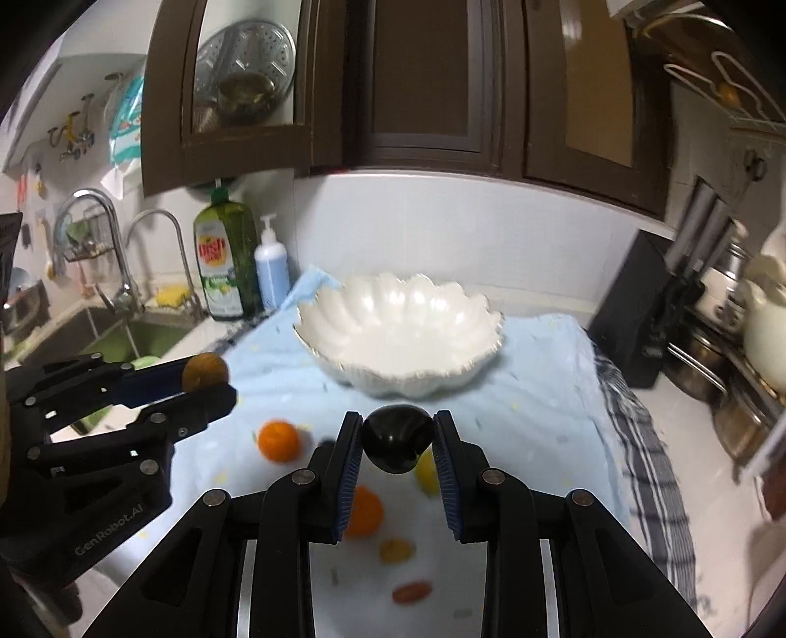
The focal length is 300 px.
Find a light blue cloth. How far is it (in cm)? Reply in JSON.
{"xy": [533, 411], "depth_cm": 34.1}
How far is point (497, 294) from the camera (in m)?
0.53
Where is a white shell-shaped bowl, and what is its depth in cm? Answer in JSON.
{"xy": [413, 337], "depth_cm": 46.8}
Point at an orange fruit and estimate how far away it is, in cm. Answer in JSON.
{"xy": [276, 439], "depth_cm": 26.4}
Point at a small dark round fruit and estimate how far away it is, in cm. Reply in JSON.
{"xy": [397, 433], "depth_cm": 10.8}
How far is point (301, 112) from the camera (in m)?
0.37
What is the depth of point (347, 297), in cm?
50.0
